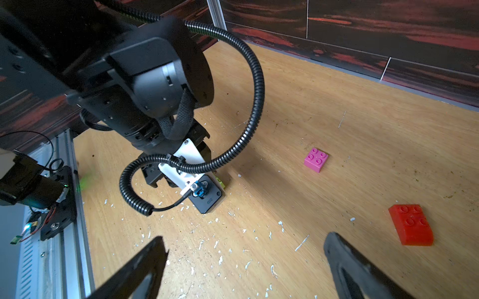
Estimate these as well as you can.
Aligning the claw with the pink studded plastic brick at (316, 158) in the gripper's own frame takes 0.139 m right and 0.068 m down.
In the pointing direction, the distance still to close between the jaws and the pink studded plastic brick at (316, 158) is 0.211 m.
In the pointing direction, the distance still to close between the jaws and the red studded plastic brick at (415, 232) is 0.092 m.
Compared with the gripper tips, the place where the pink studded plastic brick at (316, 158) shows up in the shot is higher.
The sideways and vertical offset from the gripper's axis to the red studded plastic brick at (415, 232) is 0.230 m right and 0.105 m down.
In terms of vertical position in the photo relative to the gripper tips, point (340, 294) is further down.
